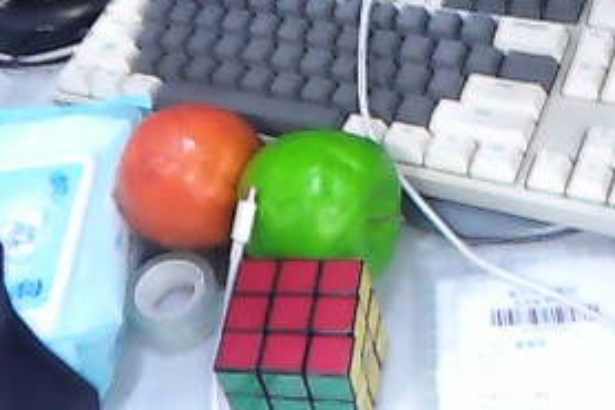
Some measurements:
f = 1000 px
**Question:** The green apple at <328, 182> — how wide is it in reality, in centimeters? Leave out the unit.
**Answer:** 7.7

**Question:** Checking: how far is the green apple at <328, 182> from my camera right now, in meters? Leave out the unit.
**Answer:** 0.452

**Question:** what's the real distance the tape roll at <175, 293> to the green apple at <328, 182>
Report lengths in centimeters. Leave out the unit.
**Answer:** 11.0

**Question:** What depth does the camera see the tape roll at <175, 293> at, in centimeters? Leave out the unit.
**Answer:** 50.7

